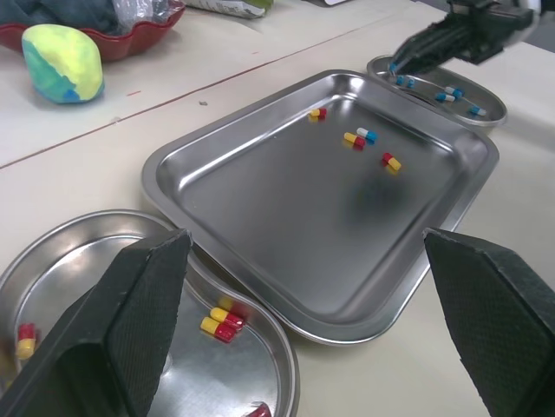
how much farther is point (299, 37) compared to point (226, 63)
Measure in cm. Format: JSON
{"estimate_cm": 8.8}
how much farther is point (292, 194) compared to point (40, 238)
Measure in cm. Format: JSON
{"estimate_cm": 8.8}
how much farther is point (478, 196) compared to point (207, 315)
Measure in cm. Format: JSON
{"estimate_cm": 11.1}
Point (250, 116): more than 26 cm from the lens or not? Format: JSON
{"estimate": true}
